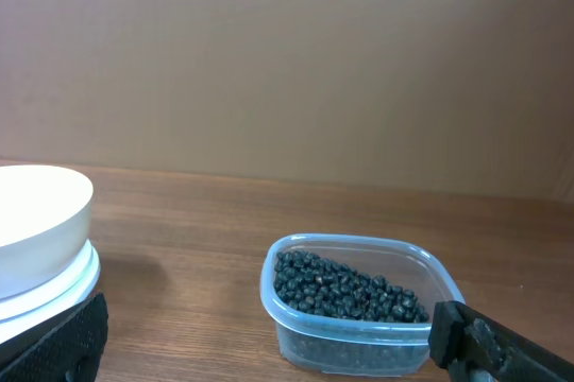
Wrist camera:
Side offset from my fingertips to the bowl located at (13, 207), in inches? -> Probably 11.2 in left.
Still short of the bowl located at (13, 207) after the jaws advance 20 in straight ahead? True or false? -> False
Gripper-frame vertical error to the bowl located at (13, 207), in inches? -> The gripper should go 3.9 in down.
